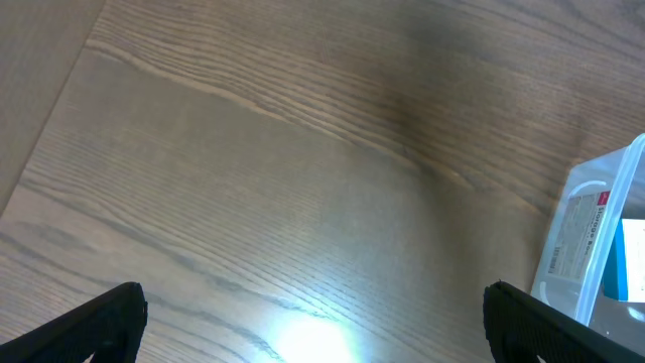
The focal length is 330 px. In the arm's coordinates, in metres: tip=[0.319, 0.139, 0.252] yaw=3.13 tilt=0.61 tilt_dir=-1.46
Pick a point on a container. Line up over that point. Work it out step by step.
Container: at (603, 192)
Spot straight below the gripper: (343, 250)
Gap right in the picture ≈ 0.234 m
Gap up in the picture ≈ 0.057 m
Picture right, in the arm's axes = (cos(yaw), sin(yaw)) = (cos(3.13), sin(3.13)) = (-1.000, 0.012)
Picture up, in the arm's axes = (-sin(yaw), cos(yaw)) = (-0.012, -1.000)
Move = gap right × picture right + gap up × picture up = 0.234 × (-1.000, 0.012) + 0.057 × (-0.012, -1.000) = (-0.235, -0.054) m
New position = tip + move = (0.319, 0.139) + (-0.235, -0.054) = (0.084, 0.085) m
Length of the move = √((-0.235)² + (-0.054)²) = 0.241 m
Lined up already (within 0.02 m)? 0.241 ≥ 0.02, so no
